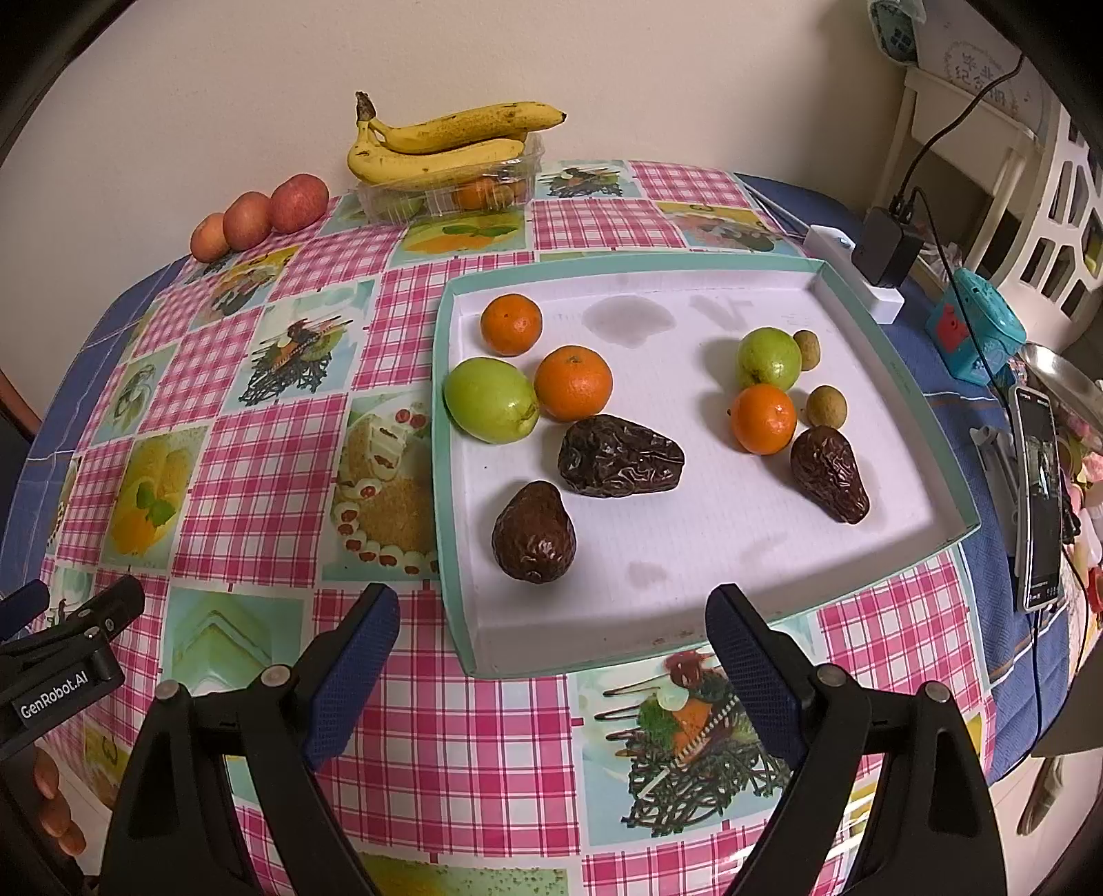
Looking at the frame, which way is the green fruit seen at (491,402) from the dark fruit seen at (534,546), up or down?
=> up
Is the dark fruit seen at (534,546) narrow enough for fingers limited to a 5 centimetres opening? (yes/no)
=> yes
